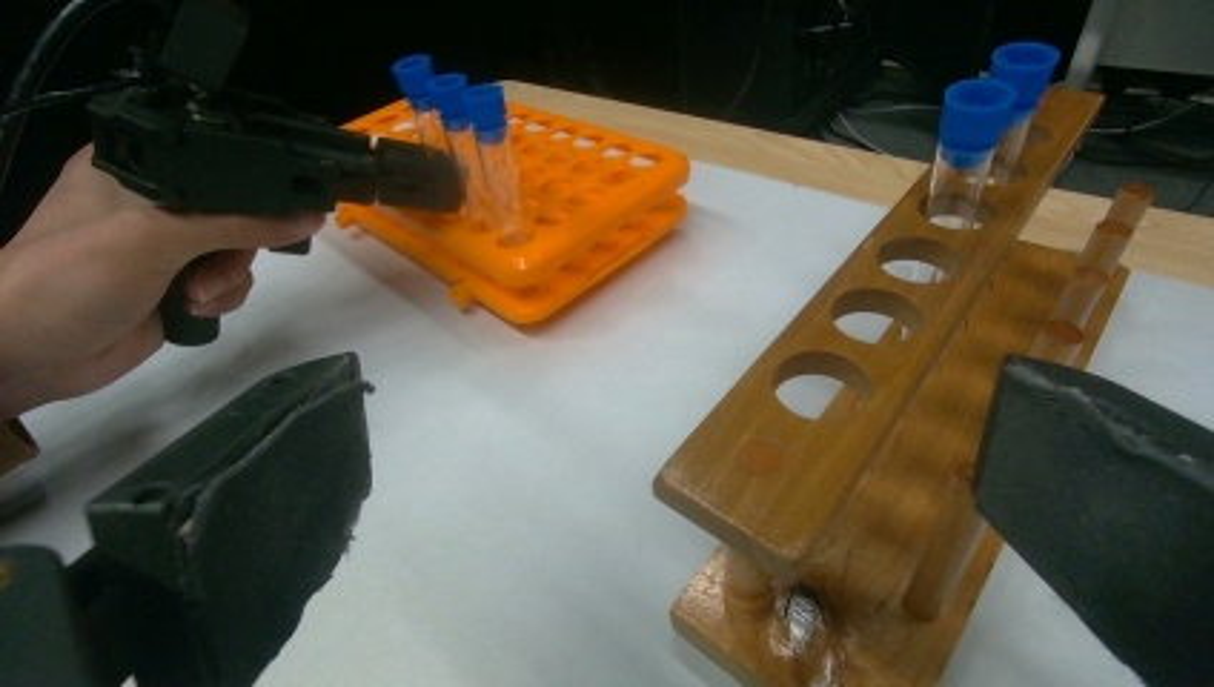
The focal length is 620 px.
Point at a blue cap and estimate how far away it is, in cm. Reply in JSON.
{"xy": [1023, 61], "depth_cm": 17.9}
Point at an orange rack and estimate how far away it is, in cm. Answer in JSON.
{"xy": [599, 178], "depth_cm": 32.2}
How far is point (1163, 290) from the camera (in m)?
0.272
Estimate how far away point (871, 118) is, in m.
1.789
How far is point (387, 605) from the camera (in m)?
0.214
